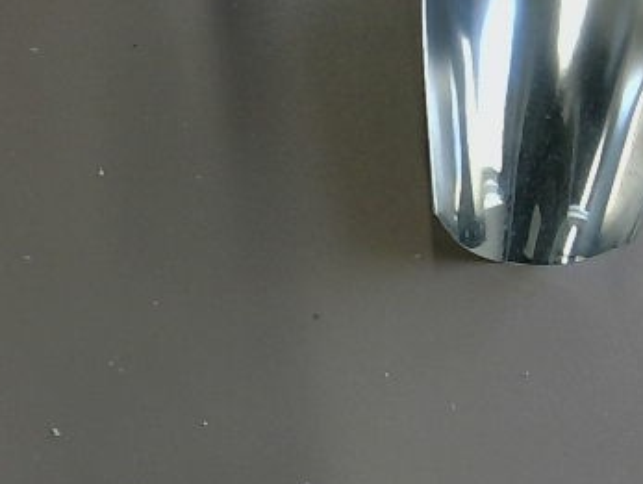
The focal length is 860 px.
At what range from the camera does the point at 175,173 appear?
12.63 inches

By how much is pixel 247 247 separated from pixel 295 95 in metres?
0.059

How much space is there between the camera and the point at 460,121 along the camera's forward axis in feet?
0.953

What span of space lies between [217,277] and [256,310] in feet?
0.063

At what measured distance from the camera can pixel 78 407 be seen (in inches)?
12.51

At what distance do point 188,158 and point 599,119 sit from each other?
0.479ft

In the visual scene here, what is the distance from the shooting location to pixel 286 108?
32.0 centimetres

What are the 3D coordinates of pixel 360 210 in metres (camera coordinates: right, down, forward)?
(0.014, -0.012, 0.316)

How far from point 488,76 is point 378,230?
0.218 feet

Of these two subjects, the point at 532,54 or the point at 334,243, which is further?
the point at 334,243

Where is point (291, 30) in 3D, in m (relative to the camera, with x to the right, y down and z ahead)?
(-0.011, -0.078, 0.321)

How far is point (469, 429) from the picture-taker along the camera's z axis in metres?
0.310

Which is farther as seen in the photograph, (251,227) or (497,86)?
(251,227)

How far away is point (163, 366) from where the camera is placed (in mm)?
317

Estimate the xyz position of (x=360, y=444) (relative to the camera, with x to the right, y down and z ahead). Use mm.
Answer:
(14, 74, 312)

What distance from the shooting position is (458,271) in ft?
1.028

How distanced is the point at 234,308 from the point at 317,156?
64mm

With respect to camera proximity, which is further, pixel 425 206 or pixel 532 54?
pixel 425 206

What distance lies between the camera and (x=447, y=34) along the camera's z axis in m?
0.285

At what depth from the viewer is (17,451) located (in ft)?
1.043

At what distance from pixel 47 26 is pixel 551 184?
7.68 inches
